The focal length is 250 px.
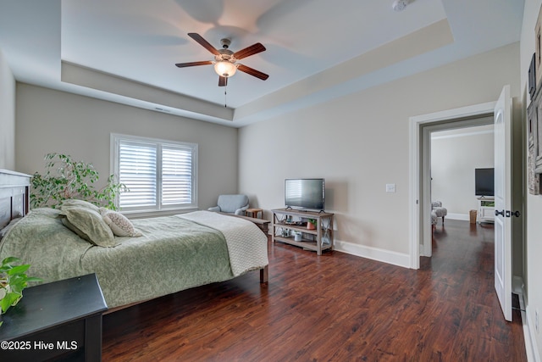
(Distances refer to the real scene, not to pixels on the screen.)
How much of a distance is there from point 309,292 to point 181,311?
131 centimetres

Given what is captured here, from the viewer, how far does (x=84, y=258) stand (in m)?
1.77

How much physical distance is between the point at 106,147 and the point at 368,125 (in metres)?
4.48

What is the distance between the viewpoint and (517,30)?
7.88 feet

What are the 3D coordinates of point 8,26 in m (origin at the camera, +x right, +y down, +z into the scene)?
(-2.34, -1.37, 2.19)

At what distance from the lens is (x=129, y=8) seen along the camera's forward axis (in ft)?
7.85

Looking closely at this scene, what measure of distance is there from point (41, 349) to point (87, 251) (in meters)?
0.91

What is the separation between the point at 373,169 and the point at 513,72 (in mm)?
1836

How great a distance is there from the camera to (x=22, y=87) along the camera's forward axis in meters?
3.55

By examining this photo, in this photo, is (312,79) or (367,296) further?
(312,79)

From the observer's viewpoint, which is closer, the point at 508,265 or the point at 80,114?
the point at 508,265

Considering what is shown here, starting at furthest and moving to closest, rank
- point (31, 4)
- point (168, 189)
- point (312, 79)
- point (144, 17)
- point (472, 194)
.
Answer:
1. point (472, 194)
2. point (168, 189)
3. point (312, 79)
4. point (144, 17)
5. point (31, 4)

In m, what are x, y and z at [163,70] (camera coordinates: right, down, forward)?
(-1.64, -1.67, 3.72)

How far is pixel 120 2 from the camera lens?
91.1 inches

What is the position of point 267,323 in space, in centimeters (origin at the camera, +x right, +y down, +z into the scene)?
(-3, 121, 209)

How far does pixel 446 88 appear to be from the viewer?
3096 millimetres

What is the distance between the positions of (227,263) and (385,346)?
1.49 meters

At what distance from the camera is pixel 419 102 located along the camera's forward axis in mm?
3324

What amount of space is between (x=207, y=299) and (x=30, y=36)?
310 cm

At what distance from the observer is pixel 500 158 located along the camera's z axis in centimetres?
241

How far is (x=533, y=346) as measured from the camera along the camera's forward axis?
5.26ft

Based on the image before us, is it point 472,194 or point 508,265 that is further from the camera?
point 472,194

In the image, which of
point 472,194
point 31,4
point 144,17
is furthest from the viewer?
point 472,194
